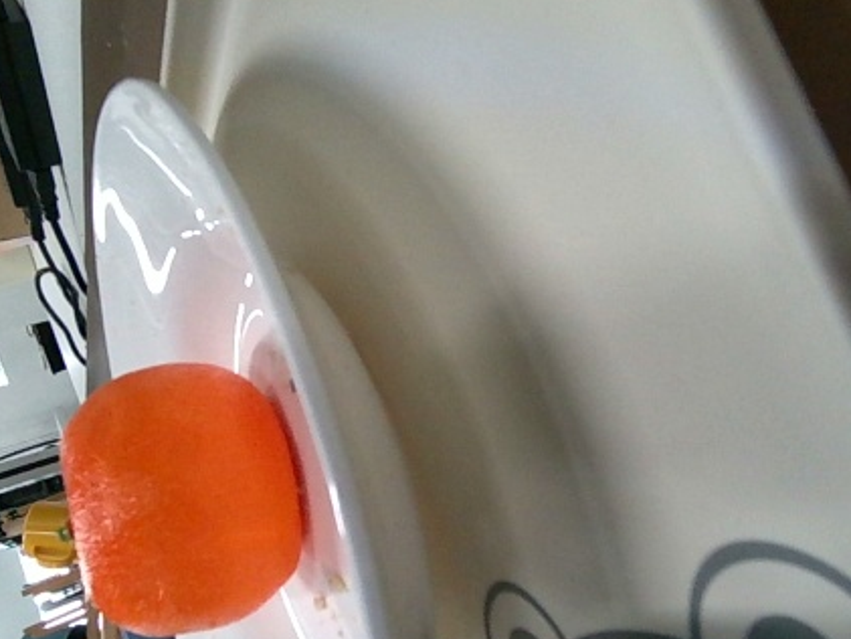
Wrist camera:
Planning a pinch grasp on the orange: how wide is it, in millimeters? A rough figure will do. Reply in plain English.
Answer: The width across the orange works out to 51 millimeters.
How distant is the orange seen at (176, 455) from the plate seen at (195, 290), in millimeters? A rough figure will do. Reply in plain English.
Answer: The actual distance between the plate seen at (195, 290) and the orange seen at (176, 455) is close to 64 millimeters.
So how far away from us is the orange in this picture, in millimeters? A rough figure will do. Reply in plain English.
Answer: The orange appears at a camera distance of 177 millimeters.
